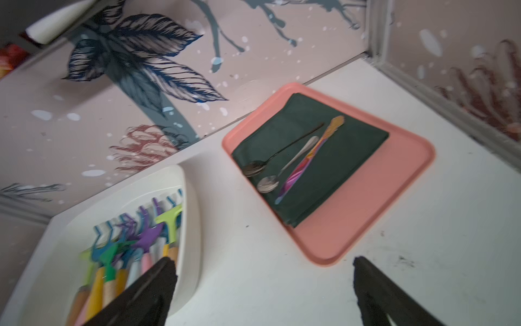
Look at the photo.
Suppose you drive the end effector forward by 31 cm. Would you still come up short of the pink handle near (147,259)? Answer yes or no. No
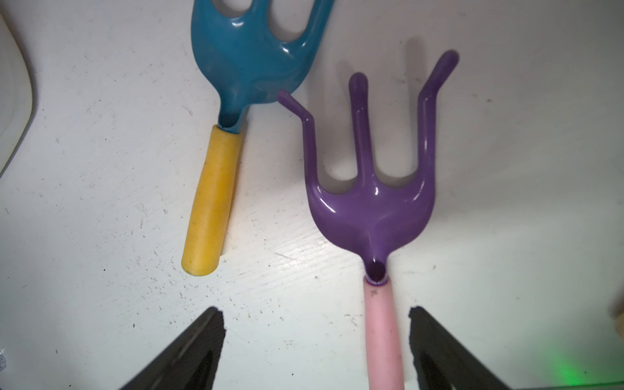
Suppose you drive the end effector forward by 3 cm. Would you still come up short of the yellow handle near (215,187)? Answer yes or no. Yes
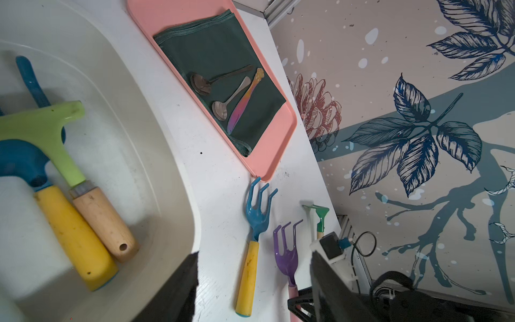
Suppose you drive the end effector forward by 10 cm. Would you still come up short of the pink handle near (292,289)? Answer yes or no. Yes
